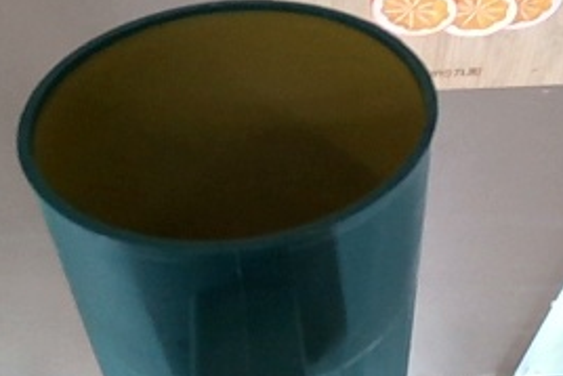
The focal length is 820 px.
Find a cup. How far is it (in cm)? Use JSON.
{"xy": [225, 156], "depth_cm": 20.8}
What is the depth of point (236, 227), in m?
0.22
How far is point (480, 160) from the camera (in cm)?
78.6
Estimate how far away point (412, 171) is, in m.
0.15
